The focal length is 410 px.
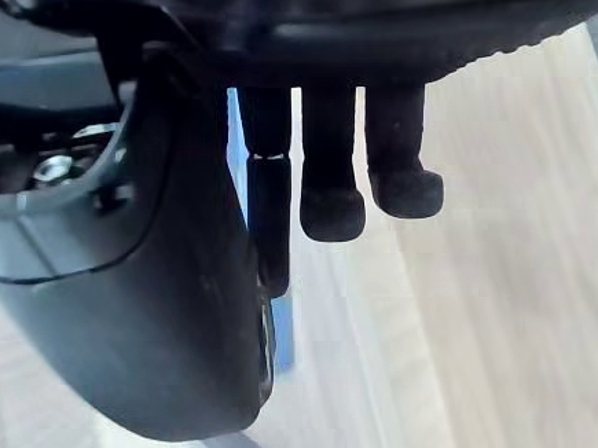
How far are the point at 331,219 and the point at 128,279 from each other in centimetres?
9.3

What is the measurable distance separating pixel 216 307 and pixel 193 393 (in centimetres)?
1.9

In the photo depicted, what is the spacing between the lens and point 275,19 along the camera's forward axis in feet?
0.161

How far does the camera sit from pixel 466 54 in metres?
0.066

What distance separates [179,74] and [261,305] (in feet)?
0.190

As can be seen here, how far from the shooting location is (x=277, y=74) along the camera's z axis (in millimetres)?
83

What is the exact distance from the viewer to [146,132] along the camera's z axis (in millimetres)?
48

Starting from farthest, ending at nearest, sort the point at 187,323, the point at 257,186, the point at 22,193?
the point at 257,186 > the point at 187,323 > the point at 22,193

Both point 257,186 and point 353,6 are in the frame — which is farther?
point 257,186

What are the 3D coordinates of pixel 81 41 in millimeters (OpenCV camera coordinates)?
(-24, -20, 44)

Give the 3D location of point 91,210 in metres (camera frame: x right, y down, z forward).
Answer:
(-0.022, -0.001, 0.043)

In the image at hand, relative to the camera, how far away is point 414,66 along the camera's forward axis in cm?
7.5

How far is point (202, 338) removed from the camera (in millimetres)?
68

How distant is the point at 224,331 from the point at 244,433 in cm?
35.4

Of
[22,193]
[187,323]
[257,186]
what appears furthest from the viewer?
[257,186]

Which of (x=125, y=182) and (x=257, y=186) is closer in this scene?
(x=125, y=182)

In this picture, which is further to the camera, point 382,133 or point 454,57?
point 382,133

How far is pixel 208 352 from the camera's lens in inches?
2.77

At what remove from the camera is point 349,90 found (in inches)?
4.83

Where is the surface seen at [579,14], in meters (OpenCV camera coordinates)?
(0.036, -0.027, 0.054)

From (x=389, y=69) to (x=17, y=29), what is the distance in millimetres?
60

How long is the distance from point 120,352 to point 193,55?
0.045m

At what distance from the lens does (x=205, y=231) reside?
60 mm
